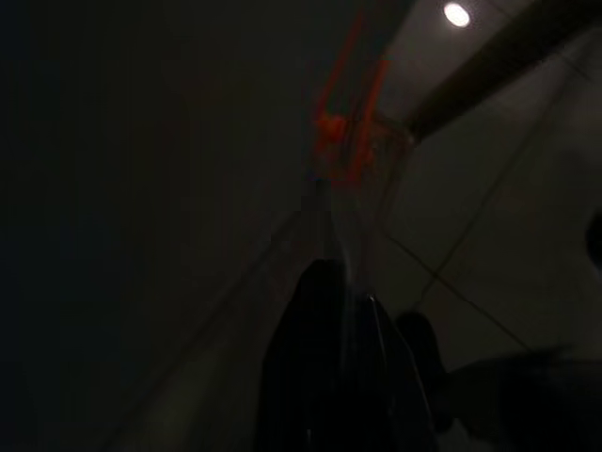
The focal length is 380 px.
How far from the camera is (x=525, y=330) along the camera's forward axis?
2.228ft

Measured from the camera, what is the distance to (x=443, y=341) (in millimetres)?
657

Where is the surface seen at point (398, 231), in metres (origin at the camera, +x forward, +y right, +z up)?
(0.677, 0.175, -0.008)

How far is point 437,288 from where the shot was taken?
67.2cm

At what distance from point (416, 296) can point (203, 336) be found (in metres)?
0.37

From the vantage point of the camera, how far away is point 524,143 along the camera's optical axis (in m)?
0.75

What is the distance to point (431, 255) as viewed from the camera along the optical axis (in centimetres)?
68.0

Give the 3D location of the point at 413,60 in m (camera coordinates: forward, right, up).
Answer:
(0.726, 0.218, 0.322)

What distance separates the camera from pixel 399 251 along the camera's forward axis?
2.204ft

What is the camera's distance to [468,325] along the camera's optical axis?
668 millimetres

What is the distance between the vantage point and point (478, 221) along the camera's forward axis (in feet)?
2.31

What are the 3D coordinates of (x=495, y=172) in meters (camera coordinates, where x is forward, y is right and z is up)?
(0.727, 0.378, 0.105)

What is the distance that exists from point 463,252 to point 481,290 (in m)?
0.07

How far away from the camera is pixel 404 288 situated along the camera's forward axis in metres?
0.66

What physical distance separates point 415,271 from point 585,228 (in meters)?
0.37
